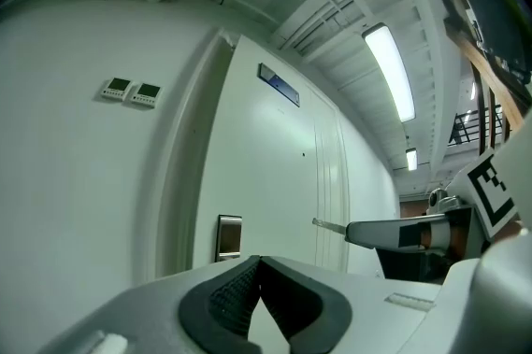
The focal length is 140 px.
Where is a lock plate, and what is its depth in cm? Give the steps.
Position in the image: (228, 237)
Edges: (216, 238), (241, 240)
Size in the image = sqrt((241 - 216)^2 + (240 - 238)^2) = 25 px
True size ≈ 6.7 cm
Distance = focal length * true size / size in the image = 140 * 6.7 / 25 = 37.5 cm
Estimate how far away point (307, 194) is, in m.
0.608
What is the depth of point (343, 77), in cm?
108.3
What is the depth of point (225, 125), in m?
0.396
